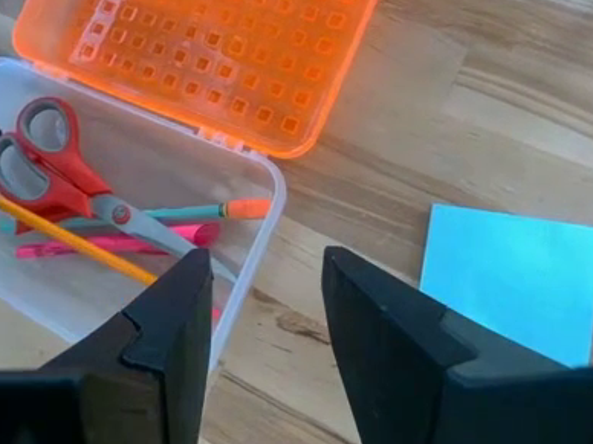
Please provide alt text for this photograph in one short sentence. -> A dark gripper is positioned above a wooden surface holding an open box of stationery and a blue sheet.
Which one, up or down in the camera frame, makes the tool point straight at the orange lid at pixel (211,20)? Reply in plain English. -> Going by the hand-eye camera, the hand must shift toward the orange lid at pixel (211,20) up.
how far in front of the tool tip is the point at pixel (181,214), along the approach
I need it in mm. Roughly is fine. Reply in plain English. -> The gripper's remaining advance to be level with the point at pixel (181,214) is 176 mm.
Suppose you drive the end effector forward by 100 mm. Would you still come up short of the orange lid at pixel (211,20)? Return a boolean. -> true
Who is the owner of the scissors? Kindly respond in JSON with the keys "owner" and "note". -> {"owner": null, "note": "The owner cannot be determined from the photograph."}
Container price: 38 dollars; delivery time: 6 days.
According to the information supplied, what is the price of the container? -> 38 dollars
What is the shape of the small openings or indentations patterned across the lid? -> Roughly square
